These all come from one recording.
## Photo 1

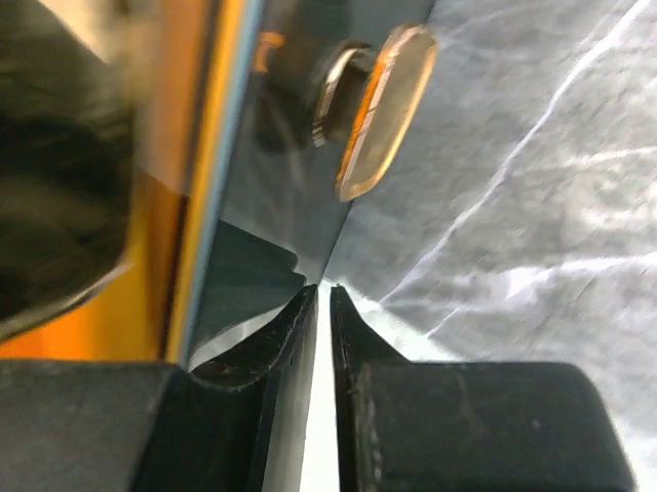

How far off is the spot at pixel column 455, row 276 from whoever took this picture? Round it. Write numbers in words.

thirteen centimetres

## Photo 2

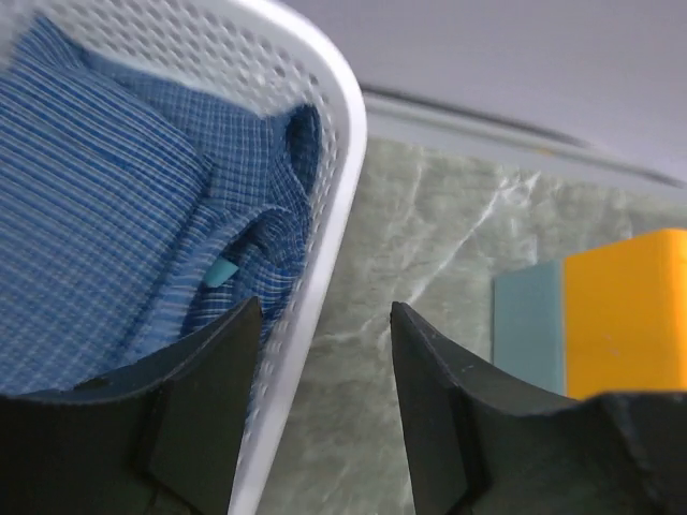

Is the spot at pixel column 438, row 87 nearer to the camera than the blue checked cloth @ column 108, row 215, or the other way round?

the blue checked cloth @ column 108, row 215

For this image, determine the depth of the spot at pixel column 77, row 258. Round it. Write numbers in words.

twenty-two centimetres

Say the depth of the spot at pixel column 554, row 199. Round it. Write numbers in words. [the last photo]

thirty-six centimetres

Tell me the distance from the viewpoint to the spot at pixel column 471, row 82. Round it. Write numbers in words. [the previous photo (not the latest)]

eleven centimetres

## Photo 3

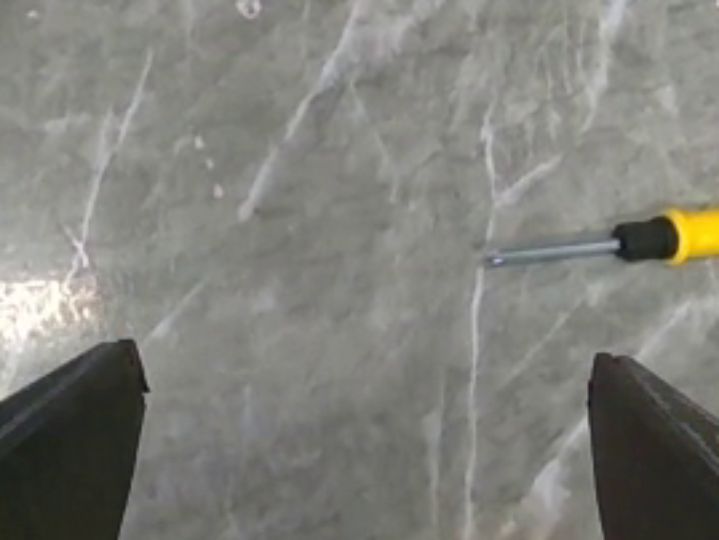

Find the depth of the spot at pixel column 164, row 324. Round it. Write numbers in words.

thirty-one centimetres

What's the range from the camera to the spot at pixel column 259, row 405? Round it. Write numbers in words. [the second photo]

twenty centimetres

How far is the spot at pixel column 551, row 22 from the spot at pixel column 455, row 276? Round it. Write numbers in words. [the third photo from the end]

eight centimetres

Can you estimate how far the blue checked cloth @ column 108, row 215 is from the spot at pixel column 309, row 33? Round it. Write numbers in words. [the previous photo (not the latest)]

fifteen centimetres

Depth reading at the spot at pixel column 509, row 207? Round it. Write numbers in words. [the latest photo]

thirty-four centimetres

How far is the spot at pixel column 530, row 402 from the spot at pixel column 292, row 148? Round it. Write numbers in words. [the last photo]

eleven centimetres

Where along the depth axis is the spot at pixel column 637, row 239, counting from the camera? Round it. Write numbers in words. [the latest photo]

thirty-four centimetres

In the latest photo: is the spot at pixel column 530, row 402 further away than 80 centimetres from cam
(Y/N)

N

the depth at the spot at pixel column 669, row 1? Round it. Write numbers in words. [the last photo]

thirty-seven centimetres

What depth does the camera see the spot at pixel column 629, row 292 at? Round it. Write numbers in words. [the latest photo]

thirty-five centimetres

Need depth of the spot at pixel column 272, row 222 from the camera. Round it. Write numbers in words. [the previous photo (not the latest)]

twenty-four centimetres

